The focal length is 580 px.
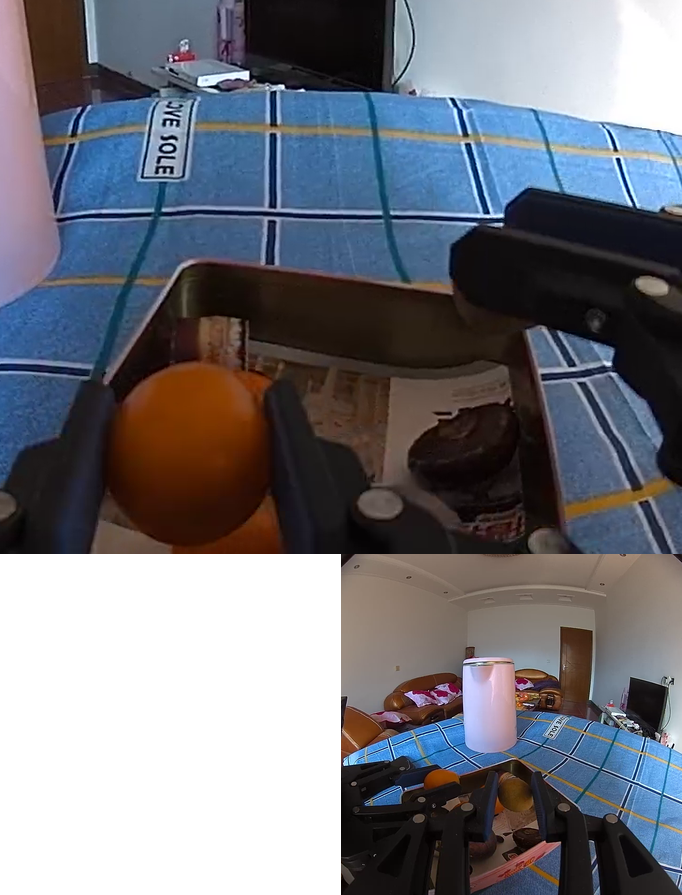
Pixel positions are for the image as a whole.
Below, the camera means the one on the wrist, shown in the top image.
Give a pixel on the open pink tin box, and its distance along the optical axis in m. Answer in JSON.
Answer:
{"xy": [296, 283], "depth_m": 0.245}

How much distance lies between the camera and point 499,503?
0.644ft

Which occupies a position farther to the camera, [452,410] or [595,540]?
[452,410]

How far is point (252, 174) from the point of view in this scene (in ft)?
1.297

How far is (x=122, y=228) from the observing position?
1.145ft

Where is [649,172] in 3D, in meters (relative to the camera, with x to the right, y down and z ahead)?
(0.292, -0.088, 0.469)

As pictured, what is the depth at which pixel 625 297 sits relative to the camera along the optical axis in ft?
0.322

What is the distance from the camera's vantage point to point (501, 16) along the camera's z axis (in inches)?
56.50

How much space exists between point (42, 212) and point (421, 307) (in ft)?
0.717

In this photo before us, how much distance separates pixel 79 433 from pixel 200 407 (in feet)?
0.075

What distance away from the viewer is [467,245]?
12.6 centimetres

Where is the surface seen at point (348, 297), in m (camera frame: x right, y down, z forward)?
(0.003, 0.009, 0.247)

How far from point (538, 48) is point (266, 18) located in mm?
1047

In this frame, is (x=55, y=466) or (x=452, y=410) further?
(x=452, y=410)

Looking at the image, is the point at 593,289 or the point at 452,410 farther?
the point at 452,410

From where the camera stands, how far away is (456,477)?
187 millimetres

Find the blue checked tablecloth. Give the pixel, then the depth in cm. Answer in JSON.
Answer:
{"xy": [296, 174], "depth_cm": 40.3}

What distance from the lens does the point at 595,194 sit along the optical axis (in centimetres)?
44.7

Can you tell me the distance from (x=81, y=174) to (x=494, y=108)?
0.343 metres
